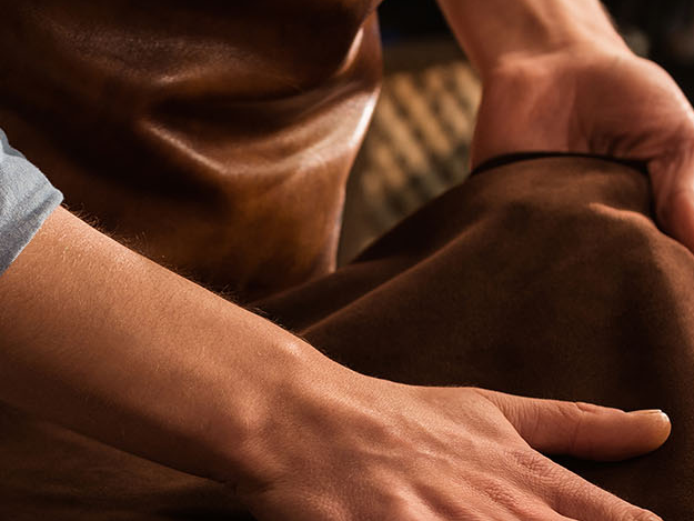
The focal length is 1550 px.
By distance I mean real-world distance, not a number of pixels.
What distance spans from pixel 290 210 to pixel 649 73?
31 cm

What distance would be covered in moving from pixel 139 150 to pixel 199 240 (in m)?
0.10

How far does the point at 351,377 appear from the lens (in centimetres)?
85

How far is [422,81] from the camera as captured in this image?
11.3ft

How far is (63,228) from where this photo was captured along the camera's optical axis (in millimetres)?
801

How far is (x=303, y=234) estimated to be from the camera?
119 centimetres

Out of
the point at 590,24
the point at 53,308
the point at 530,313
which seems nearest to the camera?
the point at 53,308

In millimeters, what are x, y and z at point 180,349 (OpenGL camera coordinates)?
(-87, -46, -807)

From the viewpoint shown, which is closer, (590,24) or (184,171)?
(184,171)

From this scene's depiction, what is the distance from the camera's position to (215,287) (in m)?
1.14

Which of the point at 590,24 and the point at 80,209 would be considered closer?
the point at 80,209

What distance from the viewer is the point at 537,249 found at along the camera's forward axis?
1.00 meters

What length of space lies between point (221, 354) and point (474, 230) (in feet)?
0.90

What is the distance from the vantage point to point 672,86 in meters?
1.27

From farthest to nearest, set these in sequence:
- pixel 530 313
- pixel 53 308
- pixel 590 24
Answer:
pixel 590 24 → pixel 530 313 → pixel 53 308

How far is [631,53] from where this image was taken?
131 centimetres

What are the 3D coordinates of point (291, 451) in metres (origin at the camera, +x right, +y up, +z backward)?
(-0.03, -0.10, -0.81)

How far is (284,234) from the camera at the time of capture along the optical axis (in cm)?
117

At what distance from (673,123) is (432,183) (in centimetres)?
240

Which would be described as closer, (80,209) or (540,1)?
(80,209)

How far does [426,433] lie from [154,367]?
15cm

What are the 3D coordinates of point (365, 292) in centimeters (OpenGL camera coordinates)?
(1, -2, -108)

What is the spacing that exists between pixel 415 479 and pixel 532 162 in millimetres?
395
